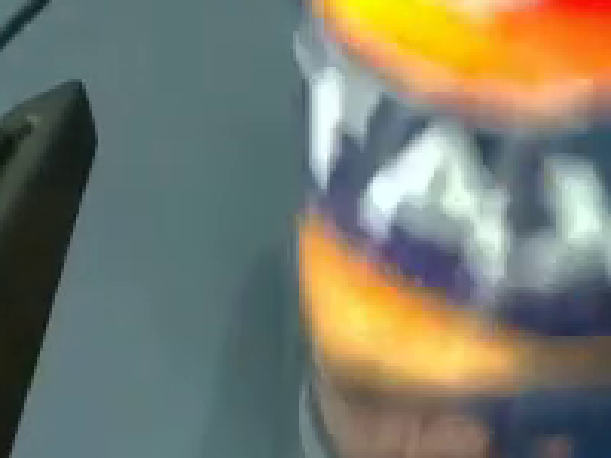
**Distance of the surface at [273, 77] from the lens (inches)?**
9.5

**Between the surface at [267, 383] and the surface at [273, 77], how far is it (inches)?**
3.1

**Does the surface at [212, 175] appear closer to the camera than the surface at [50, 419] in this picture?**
No.

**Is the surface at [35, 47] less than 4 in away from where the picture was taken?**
No.

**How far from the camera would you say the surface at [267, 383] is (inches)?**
7.9

